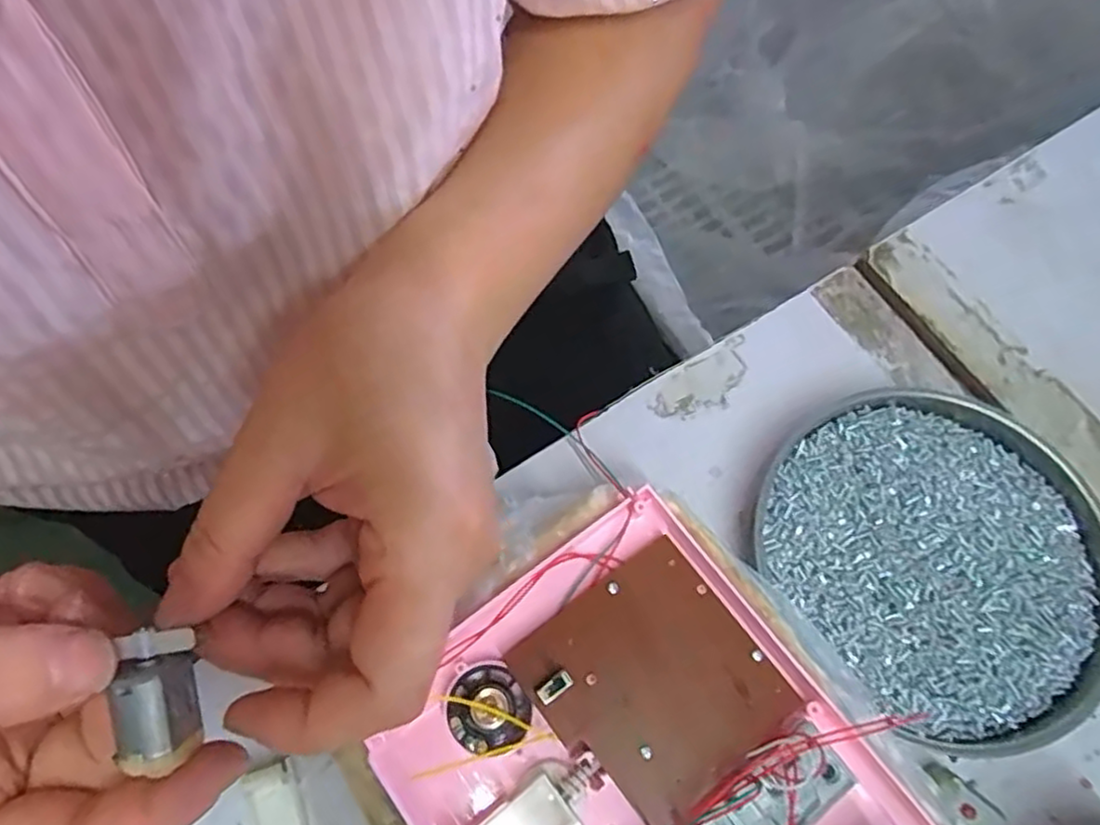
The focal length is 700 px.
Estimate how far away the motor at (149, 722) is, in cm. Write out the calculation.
Endpoints: (158, 655), (158, 778)
Real span ≈ 3.1 cm
Apparent span = 778 - 655 = 123 px
Depth = focal length · real span / apparent span = 700 · 3.1 / 123 = 17.6 cm
